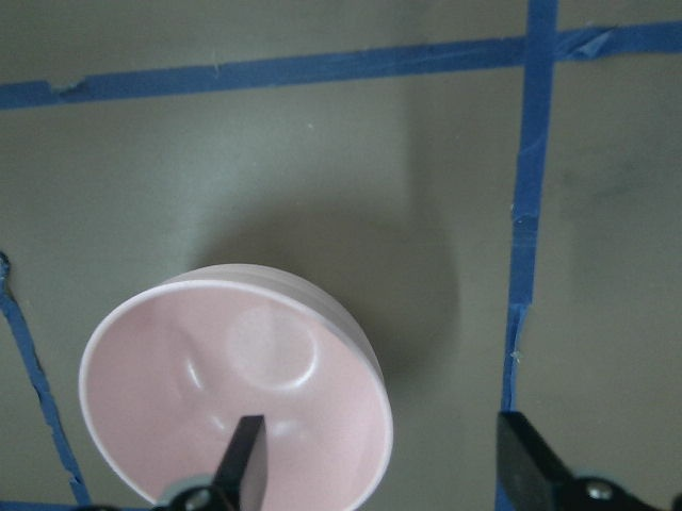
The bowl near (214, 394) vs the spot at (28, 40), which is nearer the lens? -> The spot at (28, 40)
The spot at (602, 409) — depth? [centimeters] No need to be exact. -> 23 centimeters
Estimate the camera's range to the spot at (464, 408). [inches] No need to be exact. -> 9 inches
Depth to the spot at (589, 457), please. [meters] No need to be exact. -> 0.24 meters
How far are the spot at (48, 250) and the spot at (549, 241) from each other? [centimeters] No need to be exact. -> 22 centimeters
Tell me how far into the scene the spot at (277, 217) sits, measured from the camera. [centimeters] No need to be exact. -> 21 centimeters
